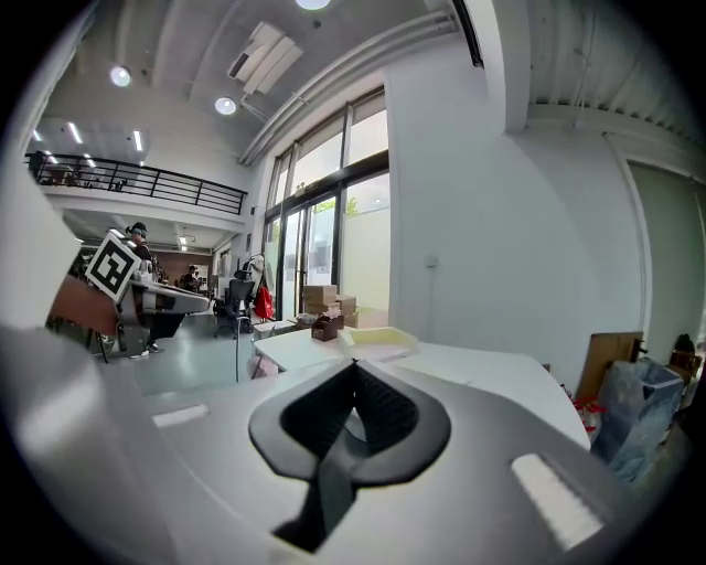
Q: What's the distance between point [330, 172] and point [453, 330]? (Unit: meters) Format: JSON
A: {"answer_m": 2.842}
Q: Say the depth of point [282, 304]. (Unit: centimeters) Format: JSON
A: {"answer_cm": 317.6}
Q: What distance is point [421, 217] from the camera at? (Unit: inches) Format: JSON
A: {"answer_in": 52.5}
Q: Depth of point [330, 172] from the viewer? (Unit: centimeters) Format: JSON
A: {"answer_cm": 251.1}
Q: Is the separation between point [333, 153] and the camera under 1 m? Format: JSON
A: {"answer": false}
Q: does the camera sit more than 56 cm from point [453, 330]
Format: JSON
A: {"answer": true}
